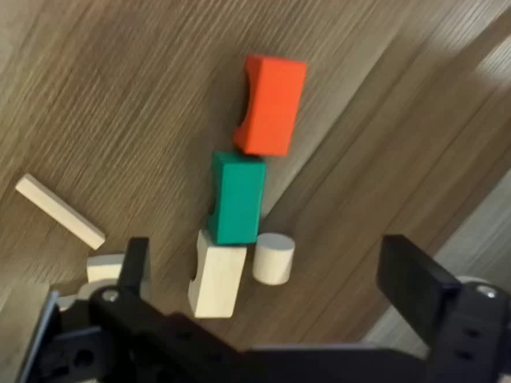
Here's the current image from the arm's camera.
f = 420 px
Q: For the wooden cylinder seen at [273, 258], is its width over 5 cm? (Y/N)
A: N.
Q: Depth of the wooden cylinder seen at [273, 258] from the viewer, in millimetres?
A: 321 mm from the camera.
